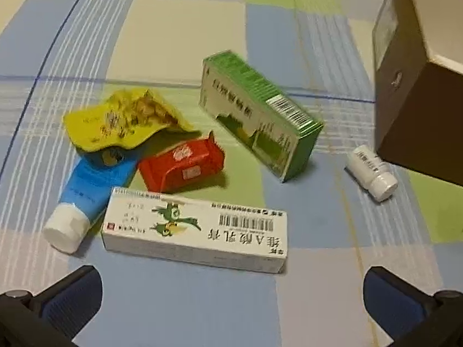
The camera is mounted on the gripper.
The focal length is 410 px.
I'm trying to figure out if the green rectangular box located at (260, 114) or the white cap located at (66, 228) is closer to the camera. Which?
The nearer one is the white cap.
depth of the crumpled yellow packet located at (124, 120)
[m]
Roughly 0.331 metres.
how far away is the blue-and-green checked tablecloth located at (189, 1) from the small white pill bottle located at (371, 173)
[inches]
roughly 12.7 inches
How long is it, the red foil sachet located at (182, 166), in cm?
close to 6.5 centimetres
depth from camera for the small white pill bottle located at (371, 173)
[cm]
Somewhere near 33.5 centimetres.
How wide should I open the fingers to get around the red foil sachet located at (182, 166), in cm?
The red foil sachet located at (182, 166): about 3.4 centimetres.
